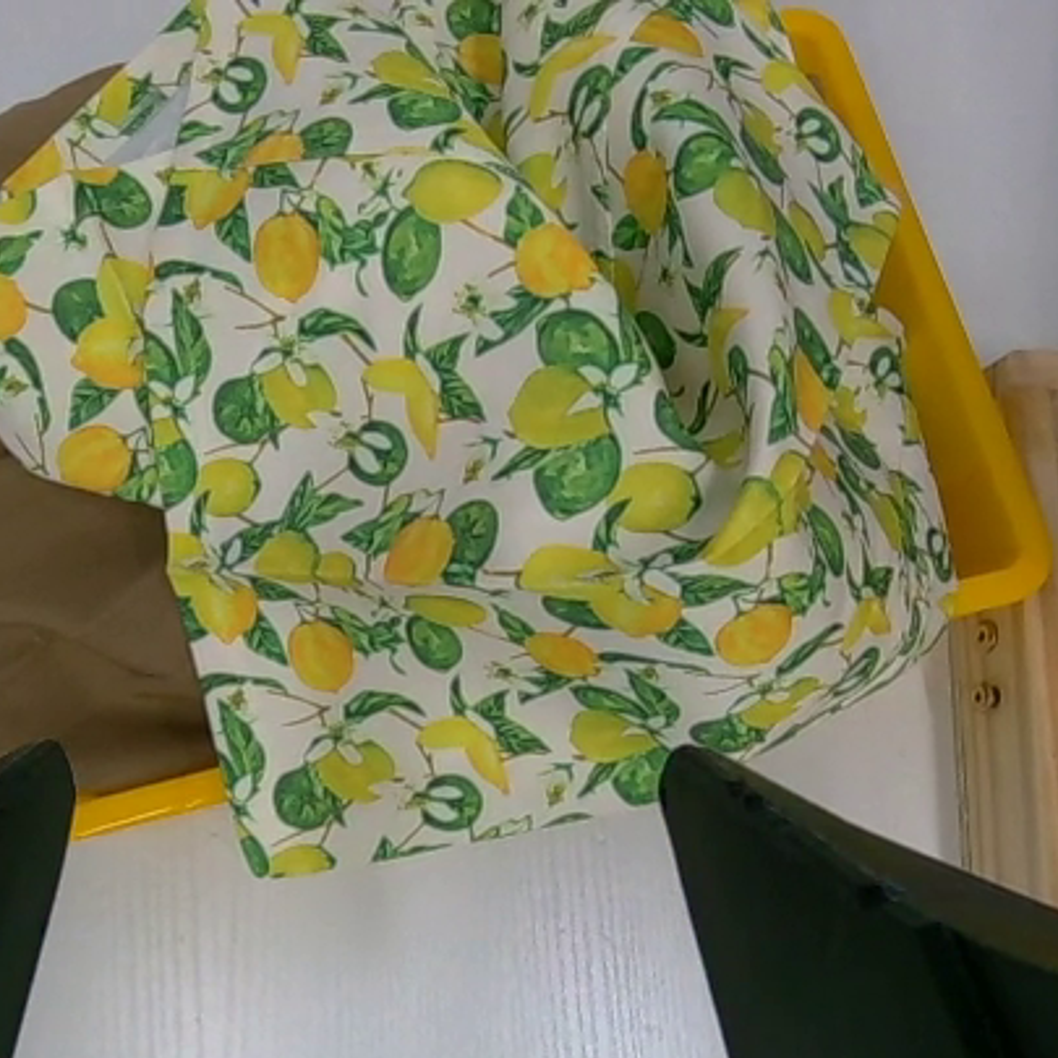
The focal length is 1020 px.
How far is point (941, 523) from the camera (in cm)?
34.7
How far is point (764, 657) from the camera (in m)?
0.264
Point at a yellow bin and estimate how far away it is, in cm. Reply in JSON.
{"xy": [1001, 547], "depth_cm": 35.7}
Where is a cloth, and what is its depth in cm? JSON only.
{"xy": [479, 340], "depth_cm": 26.7}
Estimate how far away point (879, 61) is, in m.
0.464
